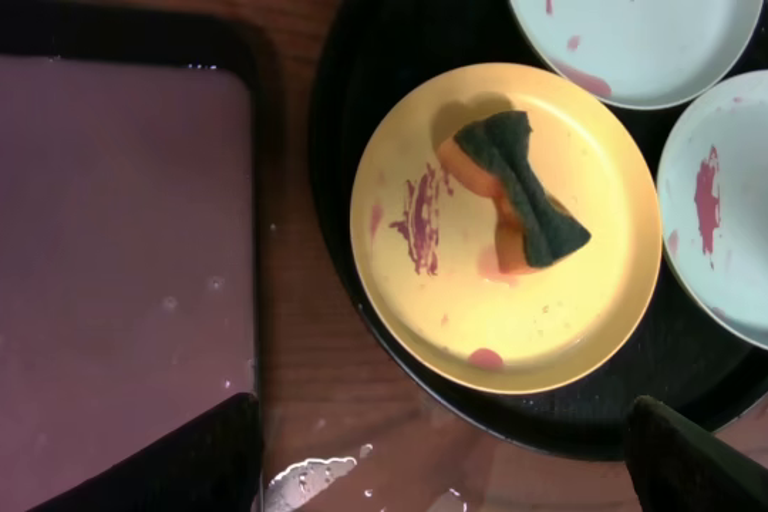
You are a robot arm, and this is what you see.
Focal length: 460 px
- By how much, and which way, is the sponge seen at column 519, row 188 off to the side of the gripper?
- 0.040 m to the right
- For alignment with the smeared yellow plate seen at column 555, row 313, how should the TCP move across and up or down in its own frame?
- 0.066 m to the right and 0.078 m down
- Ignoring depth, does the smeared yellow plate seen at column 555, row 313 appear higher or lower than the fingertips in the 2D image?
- higher
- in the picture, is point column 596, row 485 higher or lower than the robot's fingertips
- lower
